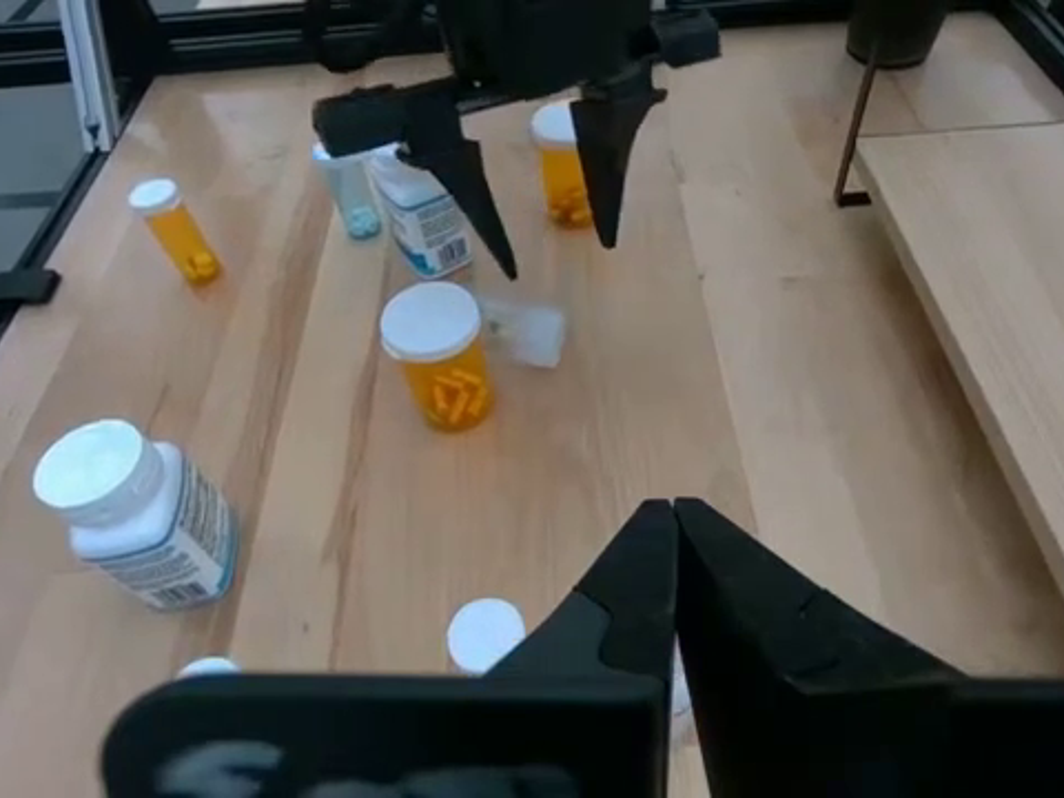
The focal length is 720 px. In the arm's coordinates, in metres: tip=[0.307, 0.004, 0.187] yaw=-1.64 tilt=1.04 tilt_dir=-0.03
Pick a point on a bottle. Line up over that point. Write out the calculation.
Bottle: at (145, 510)
Spot straight below the gripper: (662, 788)
Offset right in the image: about -0.195 m
Offset up in the image: about 0.083 m
Image right, in the arm's axes = (cos(yaw), sin(yaw)) = (cos(-1.64), sin(-1.64)) = (-0.069, -0.998)
Image up, in the arm's axes = (-sin(yaw), cos(yaw)) = (0.998, -0.069)
Move = offset right * image right + offset up * image up = -0.195 * (-0.069, -0.998) + 0.083 * (0.998, -0.069) = (0.096, 0.189) m
Goal = tip + move = (0.307, 0.004) + (0.096, 0.189) = (0.403, 0.193) m
Length of the move = sqrt(0.096^2 + 0.189^2) = 0.212 m
Lined up before moving (within 0.02 m)? 0.212 >= 0.02, so no
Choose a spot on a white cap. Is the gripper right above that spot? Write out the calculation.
White cap: at (431, 322)
Spot straight below the gripper: (662, 788)
Offset right in the image: about -0.098 m
Offset up in the image: about 0.178 m
Image right, in the arm's axes = (cos(yaw), sin(yaw)) = (cos(-1.64), sin(-1.64)) = (-0.069, -0.998)
Image up, in the arm's axes = (-sin(yaw), cos(yaw)) = (0.998, -0.069)
Move = offset right * image right + offset up * image up = -0.098 * (-0.069, -0.998) + 0.178 * (0.998, -0.069) = (0.184, 0.086) m
Goal = tip + move = (0.307, 0.004) + (0.184, 0.086) = (0.491, 0.090) m
Length of the move = sqrt(0.184^2 + 0.086^2) = 0.203 m
Lined up (within 0.02 m)? 0.203 >= 0.02, so no
